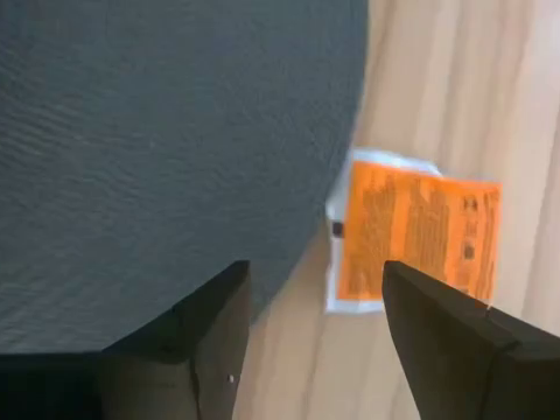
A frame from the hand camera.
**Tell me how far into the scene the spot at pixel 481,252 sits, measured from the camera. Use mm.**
165 mm

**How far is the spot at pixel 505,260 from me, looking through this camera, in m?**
0.169 m

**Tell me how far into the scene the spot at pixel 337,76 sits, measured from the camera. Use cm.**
15.0 cm

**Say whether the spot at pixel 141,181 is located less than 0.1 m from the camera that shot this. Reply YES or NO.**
NO

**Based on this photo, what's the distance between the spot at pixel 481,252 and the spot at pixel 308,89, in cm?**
10.3 cm

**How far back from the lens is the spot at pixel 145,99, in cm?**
13.9 cm

